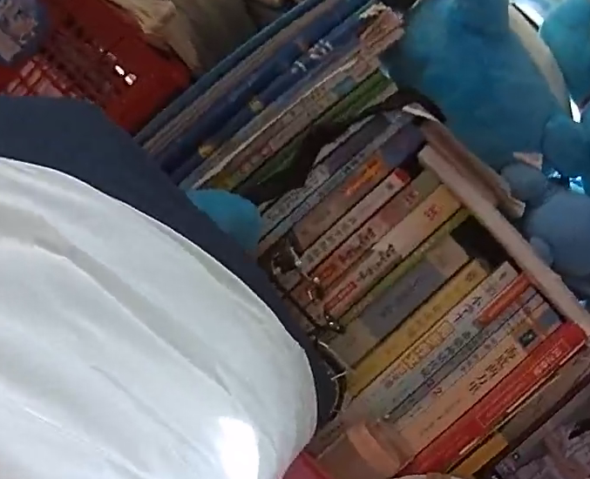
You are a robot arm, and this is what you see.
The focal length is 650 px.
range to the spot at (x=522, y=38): 51 cm
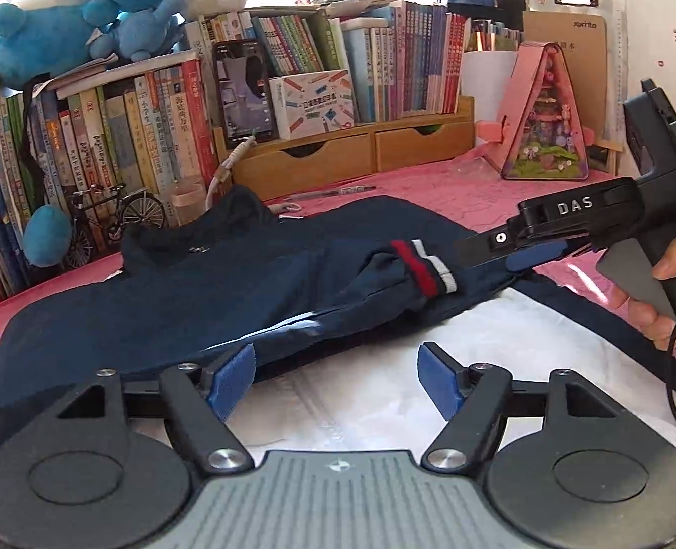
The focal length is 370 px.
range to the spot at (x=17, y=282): 36 cm
